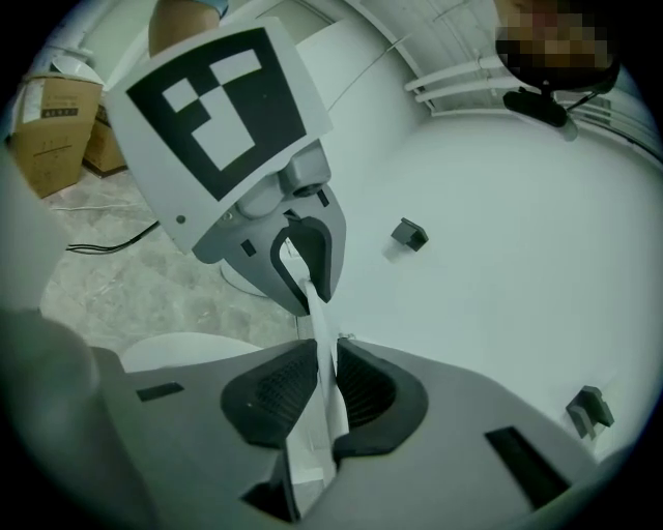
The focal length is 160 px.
[request] What is the depth value of pixel 414,323? Use inches. Roughly is fine.
[reply] 26 in
[request] What is the depth value of pixel 433,174? Use inches. Roughly is fine.
[reply] 37 in
[request] What is the depth value of pixel 404,213? Use inches. Roughly is fine.
[reply] 39 in
